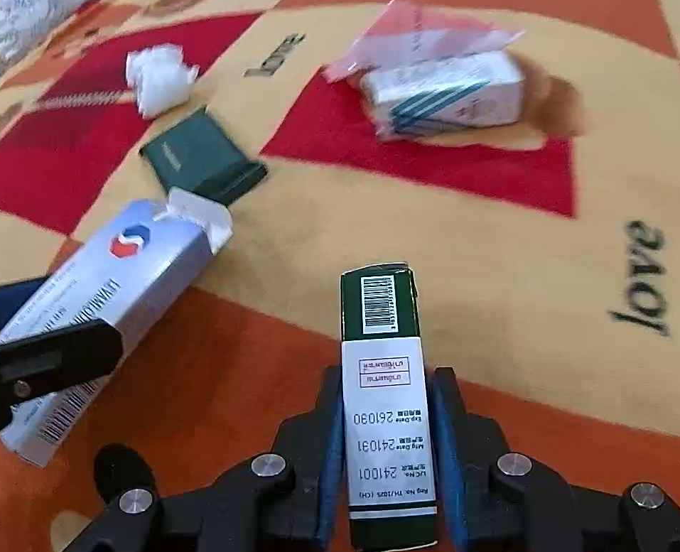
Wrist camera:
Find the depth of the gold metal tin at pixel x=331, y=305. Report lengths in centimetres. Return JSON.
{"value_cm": null}
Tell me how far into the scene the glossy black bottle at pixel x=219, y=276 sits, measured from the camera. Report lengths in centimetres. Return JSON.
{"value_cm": null}
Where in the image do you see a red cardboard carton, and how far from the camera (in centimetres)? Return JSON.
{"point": null, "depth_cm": null}
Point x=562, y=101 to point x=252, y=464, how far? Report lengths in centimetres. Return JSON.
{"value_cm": 22.5}
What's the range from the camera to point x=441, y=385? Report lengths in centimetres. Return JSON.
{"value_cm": 10.2}
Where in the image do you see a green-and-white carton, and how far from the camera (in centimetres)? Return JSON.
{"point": [386, 406], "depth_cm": 9.4}
